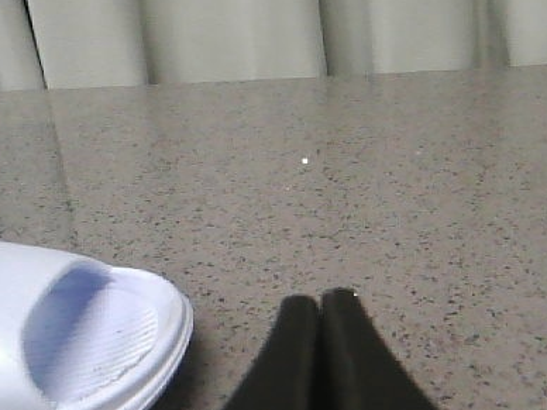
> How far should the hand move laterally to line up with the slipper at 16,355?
My estimate is 3.6 inches left.
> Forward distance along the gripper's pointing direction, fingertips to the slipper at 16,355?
Roughly 3.1 inches ahead of the tips.
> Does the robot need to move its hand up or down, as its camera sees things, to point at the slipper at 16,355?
It's down.
